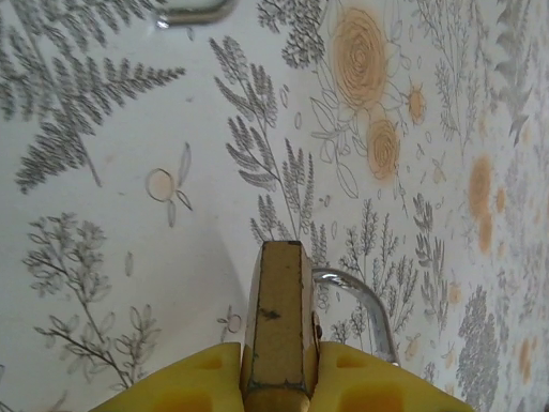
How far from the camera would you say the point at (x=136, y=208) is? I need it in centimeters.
10.4
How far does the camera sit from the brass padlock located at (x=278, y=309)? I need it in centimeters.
8.1
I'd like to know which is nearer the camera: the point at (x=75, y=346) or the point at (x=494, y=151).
point at (x=75, y=346)
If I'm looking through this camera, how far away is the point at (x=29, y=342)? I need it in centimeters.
8.8
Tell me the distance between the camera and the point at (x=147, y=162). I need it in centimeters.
10.4
